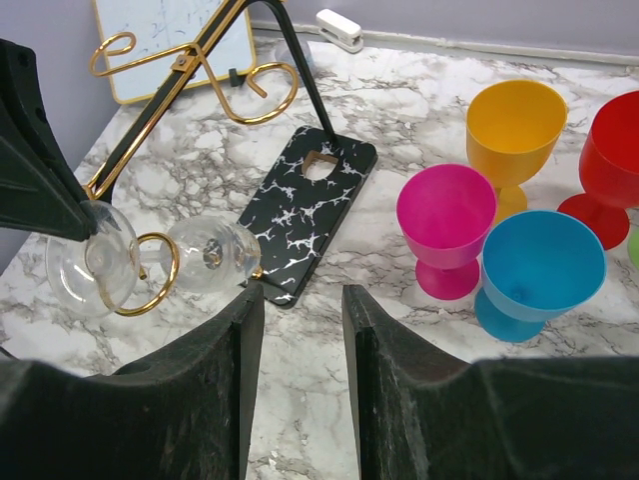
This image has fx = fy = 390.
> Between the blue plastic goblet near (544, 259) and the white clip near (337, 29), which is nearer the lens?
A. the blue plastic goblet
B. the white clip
A. the blue plastic goblet
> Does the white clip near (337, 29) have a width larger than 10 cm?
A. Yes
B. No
B. No
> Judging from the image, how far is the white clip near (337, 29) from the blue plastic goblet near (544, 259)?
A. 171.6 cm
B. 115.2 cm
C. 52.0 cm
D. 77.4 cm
C. 52.0 cm
